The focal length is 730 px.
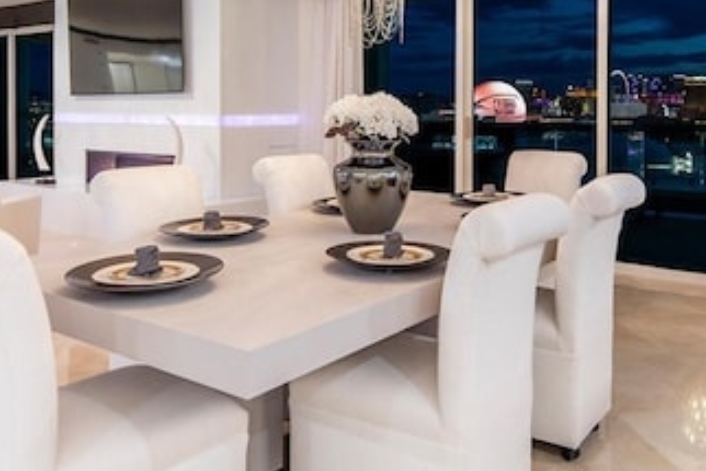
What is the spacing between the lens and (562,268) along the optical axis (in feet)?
7.48

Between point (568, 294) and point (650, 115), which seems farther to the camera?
point (650, 115)

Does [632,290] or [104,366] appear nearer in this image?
[104,366]

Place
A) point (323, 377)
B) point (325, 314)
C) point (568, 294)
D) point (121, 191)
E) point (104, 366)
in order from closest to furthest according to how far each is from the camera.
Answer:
point (325, 314)
point (323, 377)
point (568, 294)
point (121, 191)
point (104, 366)

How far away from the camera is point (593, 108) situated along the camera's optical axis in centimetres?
501

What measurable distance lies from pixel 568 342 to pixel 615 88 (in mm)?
3162

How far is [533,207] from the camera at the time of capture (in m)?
1.72

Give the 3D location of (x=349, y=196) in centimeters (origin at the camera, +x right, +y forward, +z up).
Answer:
(-1, 247, 14)

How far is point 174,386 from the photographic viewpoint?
1.79 m

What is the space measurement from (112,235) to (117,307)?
1186mm

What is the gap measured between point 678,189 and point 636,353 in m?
2.09

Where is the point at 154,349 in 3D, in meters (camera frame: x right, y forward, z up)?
(-0.40, 1.52, -0.22)

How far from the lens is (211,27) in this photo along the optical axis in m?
5.69

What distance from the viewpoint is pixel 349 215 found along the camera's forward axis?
98.8 inches

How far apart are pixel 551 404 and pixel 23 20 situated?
7.86 m

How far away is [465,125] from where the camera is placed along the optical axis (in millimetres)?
5528

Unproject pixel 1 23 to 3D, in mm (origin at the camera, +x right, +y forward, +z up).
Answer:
(-4059, 8456, 2483)

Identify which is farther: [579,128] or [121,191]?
[579,128]

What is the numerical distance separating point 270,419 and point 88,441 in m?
0.81

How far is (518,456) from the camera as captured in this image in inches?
76.3

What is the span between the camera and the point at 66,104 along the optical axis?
6995 mm

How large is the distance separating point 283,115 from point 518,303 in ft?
15.3

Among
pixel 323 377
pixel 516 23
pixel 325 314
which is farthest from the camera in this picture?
pixel 516 23
